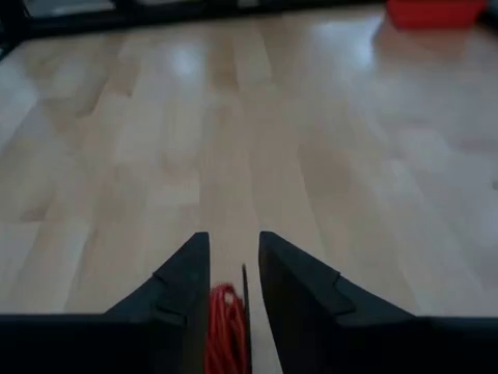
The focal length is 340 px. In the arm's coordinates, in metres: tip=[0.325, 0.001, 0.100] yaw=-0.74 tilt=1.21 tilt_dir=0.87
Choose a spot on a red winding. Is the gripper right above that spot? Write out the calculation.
Red winding: at (225, 316)
Going straight down, the gripper lands at: (240, 365)
Offset right in the picture ≈ -0.006 m
Offset up in the picture ≈ 0.026 m
Picture right, in the arm's axes = (cos(yaw), sin(yaw)) = (cos(-0.74), sin(-0.74)) = (0.738, -0.674)
Picture up, in the arm's axes = (-sin(yaw), cos(yaw)) = (0.674, 0.738)
Move = offset right × picture right + offset up × picture up = -0.006 × (0.738, -0.674) + 0.026 × (0.674, 0.738) = (0.013, 0.023) m
Goal = tip + move = (0.325, 0.001) + (0.013, 0.023) = (0.338, 0.024) m
Length of the move = √(0.013² + 0.023²) = 0.026 m
Lined up (within 0.02 m)? 0.026 ≥ 0.02, so no
